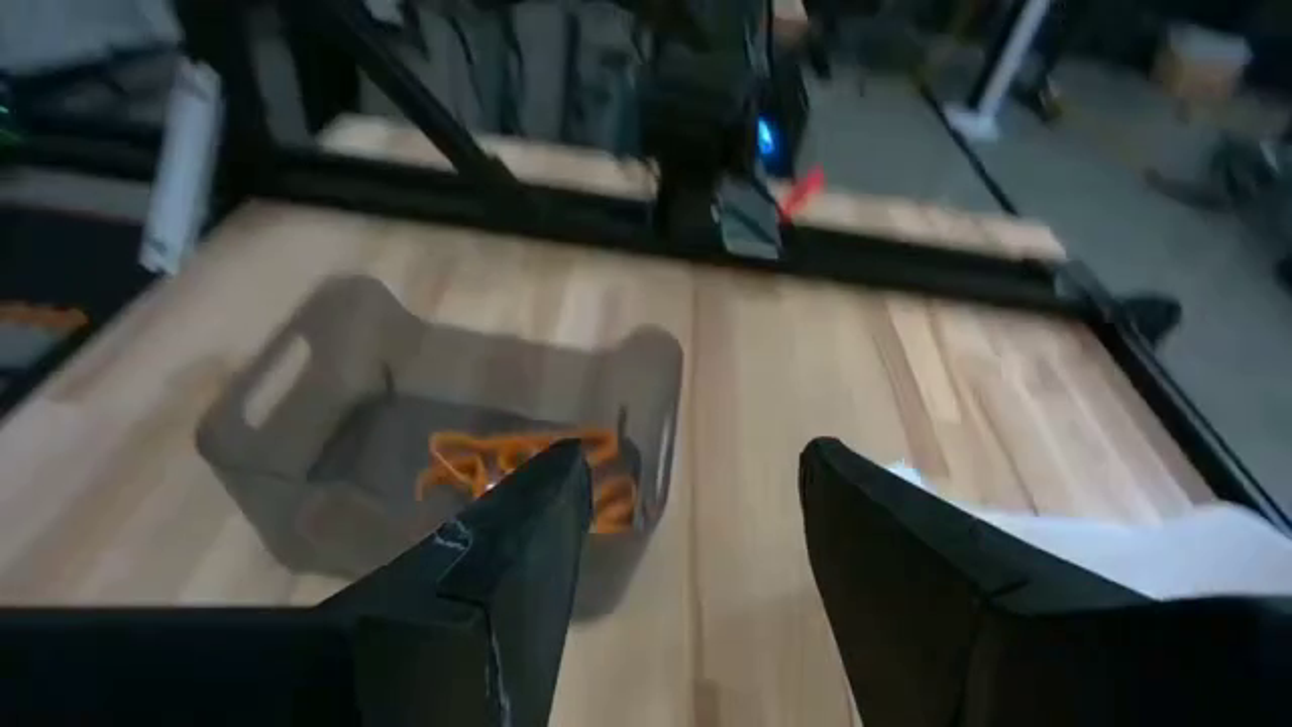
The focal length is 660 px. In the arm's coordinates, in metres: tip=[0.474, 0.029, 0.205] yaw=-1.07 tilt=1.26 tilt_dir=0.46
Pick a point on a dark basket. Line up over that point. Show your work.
Dark basket: at (301, 437)
Spot straight below the gripper: below the image
Offset right in the image ≈ -0.166 m
Offset up in the image ≈ 0.166 m
Image right, in the arm's axes = (cos(yaw), sin(yaw)) = (cos(-1.07), sin(-1.07)) = (0.480, -0.877)
Image up, in the arm's axes = (-sin(yaw), cos(yaw)) = (0.877, 0.480)
Move = offset right × image right + offset up × image up = -0.166 × (0.480, -0.877) + 0.166 × (0.877, 0.480) = (0.066, 0.225) m
New position = tip + move = (0.474, 0.029) + (0.066, 0.225) = (0.540, 0.254) m
Distance to move = √(0.066² + 0.225²) = 0.234 m
Already lined up (within 0.02 m)? 0.234 ≥ 0.02, so no
